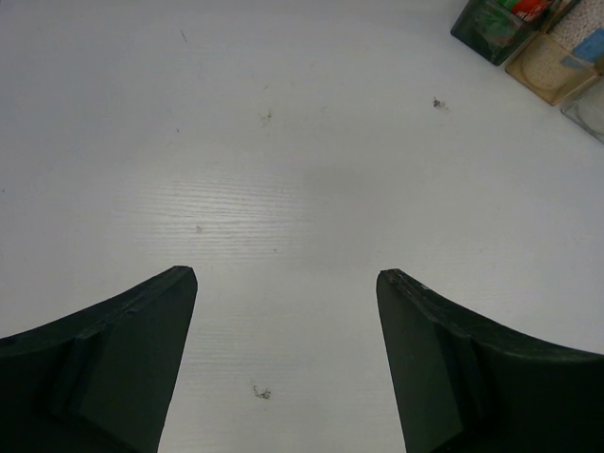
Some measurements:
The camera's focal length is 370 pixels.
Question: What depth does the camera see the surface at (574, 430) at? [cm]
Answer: About 5.1 cm

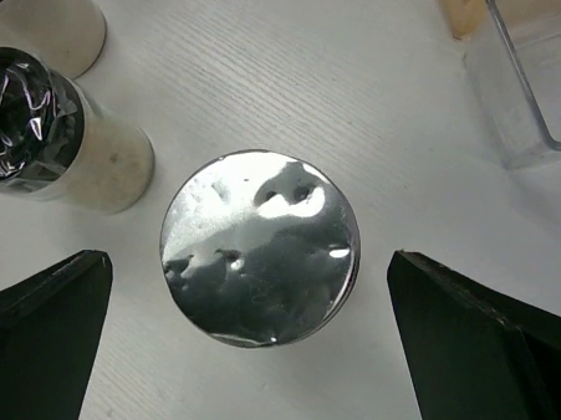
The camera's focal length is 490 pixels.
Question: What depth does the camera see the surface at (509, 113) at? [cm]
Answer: About 24.6 cm

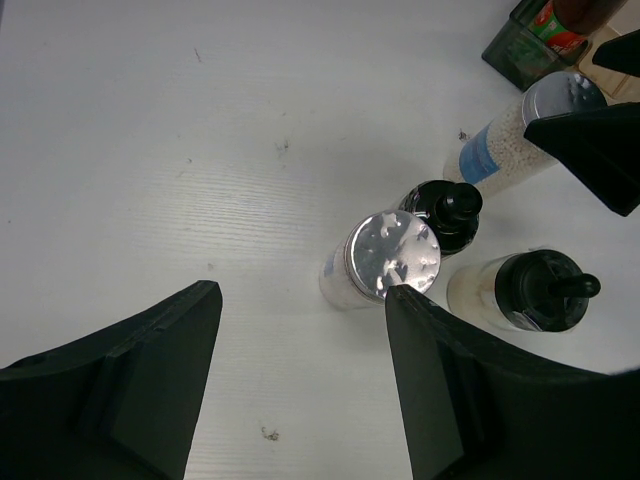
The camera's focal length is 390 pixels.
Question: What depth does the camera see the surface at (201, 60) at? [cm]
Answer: About 40.3 cm

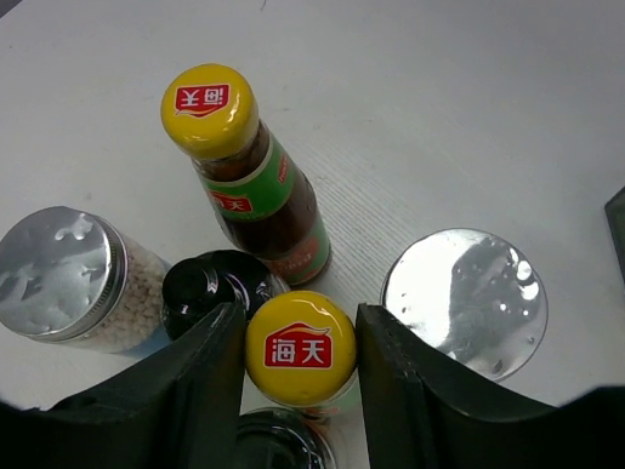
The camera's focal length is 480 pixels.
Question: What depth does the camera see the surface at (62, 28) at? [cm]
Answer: About 43.5 cm

